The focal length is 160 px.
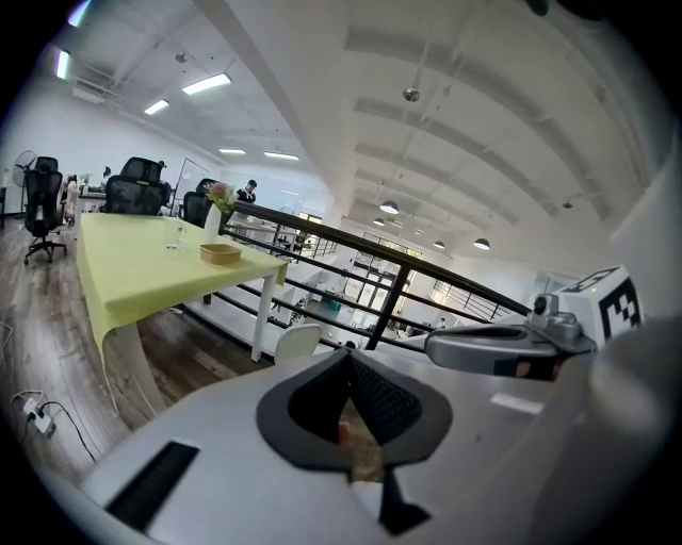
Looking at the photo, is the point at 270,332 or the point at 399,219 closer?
the point at 270,332

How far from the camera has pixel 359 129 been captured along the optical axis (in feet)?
10.172

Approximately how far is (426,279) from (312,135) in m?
6.949

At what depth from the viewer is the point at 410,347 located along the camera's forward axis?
1.024 meters

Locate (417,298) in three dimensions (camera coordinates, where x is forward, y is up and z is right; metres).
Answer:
(0.956, -0.178, 0.475)

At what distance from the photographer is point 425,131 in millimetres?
2434

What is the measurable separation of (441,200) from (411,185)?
3.819 feet

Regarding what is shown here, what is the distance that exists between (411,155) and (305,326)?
4612 millimetres

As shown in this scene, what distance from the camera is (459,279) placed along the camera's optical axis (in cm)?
89.4

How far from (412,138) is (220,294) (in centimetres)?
439.7

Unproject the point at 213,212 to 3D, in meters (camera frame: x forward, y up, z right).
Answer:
(0.637, 0.285, -0.628)

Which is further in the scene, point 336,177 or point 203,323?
point 336,177

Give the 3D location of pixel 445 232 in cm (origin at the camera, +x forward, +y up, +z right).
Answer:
(588.0, 157.4, 428.6)

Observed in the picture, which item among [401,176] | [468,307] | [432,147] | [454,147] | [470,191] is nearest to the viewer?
[454,147]

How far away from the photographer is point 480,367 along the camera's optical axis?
90 mm

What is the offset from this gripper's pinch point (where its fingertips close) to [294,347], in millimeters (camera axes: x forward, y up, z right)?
(484, -257, -199)

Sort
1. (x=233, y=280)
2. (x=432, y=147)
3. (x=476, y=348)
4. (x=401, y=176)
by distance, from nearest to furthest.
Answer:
1. (x=476, y=348)
2. (x=233, y=280)
3. (x=432, y=147)
4. (x=401, y=176)

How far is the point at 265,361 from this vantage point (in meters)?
0.997

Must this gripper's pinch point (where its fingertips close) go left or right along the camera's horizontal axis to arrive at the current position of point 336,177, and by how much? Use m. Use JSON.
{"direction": "left", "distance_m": 0.168}

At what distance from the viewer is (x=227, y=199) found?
626 mm

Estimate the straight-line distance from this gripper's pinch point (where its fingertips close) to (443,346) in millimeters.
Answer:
81

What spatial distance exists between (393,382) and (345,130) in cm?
415.2

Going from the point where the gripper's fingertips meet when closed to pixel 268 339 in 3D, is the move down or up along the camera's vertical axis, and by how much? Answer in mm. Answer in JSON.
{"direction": "down", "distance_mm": 488}

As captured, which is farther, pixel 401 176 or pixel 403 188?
pixel 403 188

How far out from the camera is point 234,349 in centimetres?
97.5

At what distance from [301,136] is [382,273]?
6.570 m

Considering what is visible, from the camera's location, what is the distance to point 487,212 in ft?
12.949
